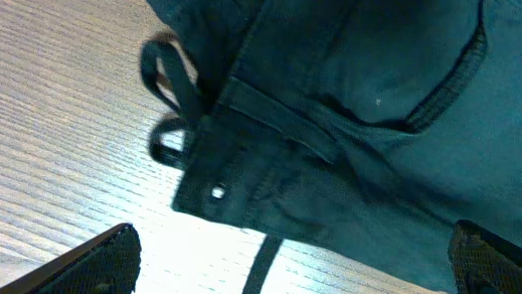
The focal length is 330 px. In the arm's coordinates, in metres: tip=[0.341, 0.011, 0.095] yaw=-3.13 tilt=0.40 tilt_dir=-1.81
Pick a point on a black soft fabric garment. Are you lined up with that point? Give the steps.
Black soft fabric garment: pixel (400, 58)
Going straight down, the gripper lands at: (268, 168)
Offset right in the picture: about 0.081 m
Offset up in the picture: about 0.066 m
Picture right, in the arm's axes = (cos(yaw), sin(yaw)) = (cos(-3.13), sin(-3.13)) = (-1.000, -0.012)
Picture up, in the arm's axes = (-sin(yaw), cos(yaw)) = (0.012, -1.000)
Move = offset right * picture right + offset up * picture up = 0.081 * (-1.000, -0.012) + 0.066 * (0.012, -1.000) = (-0.080, -0.067) m
Target = tip + move = (0.341, 0.011) + (-0.080, -0.067) = (0.261, -0.056) m
Length of the move = sqrt((-0.080)^2 + (-0.067)^2) = 0.104 m
Lined up (within 0.02 m)? 0.104 >= 0.02, so no
